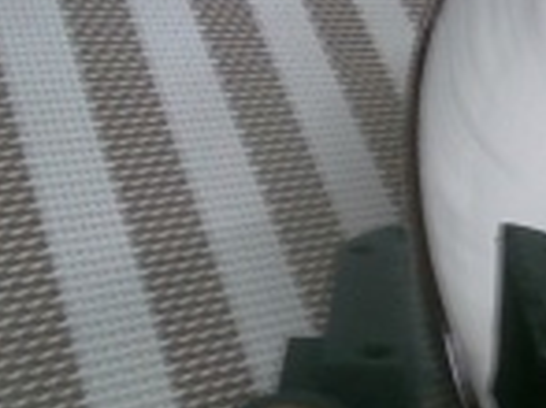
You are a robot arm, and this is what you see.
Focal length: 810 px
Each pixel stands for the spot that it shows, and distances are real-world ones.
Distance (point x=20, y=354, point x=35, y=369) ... 3 millimeters
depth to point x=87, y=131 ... 132 millimeters
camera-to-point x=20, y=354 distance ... 110 millimeters
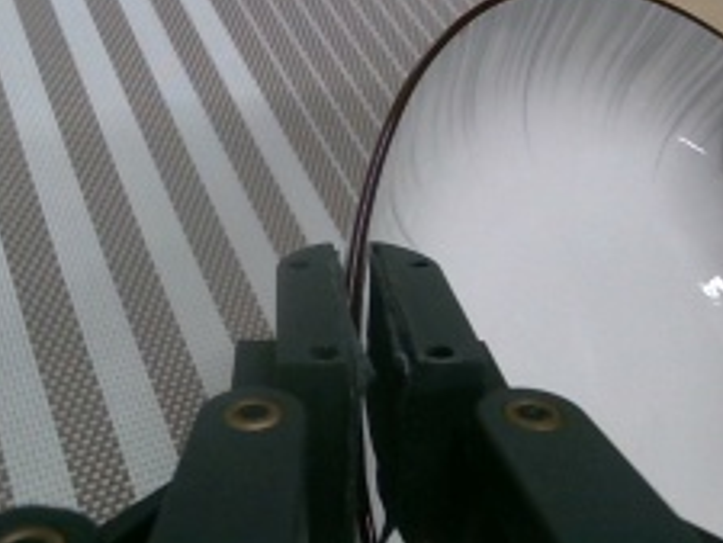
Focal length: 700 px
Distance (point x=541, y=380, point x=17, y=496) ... 123 millimeters
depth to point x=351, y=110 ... 242 millimeters
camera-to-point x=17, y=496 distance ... 133 millimeters
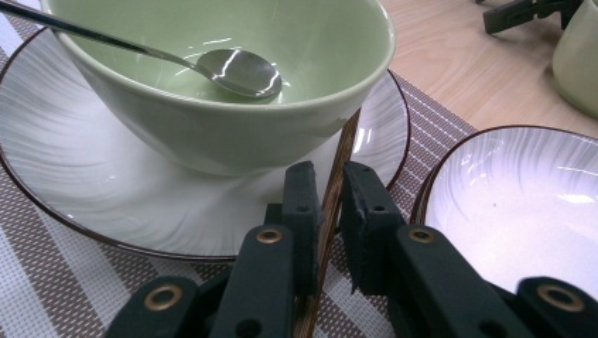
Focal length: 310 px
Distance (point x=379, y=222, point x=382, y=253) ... 9 millimeters
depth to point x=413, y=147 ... 191 millimeters
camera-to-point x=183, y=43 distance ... 159 millimeters
